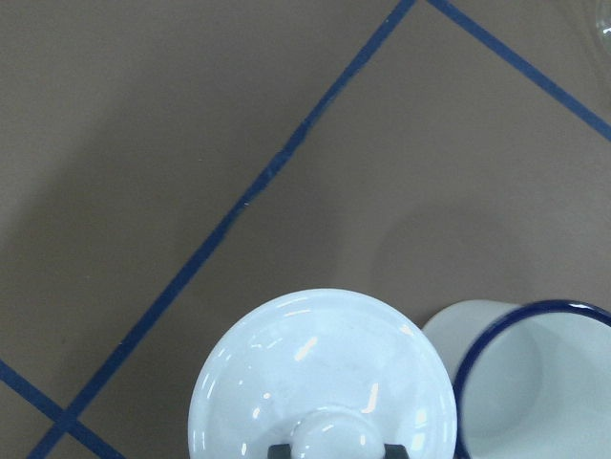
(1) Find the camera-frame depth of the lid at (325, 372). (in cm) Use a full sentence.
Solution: The lid at (325, 372) appears at a camera distance of 17.2 cm.
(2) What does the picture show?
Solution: A round white lid with a knob and a white enamel-like vessel with a dark blue rim sit on a brownish-grey surface crossed by blue lines.
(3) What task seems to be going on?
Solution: The gripper seems to be grasping or placing a white lid by its knob.
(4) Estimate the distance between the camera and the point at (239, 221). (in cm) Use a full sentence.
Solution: Relative to the camera, the point at (239, 221) sits at a depth of 31.6 cm.
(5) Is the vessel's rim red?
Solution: No, it's dark blue.
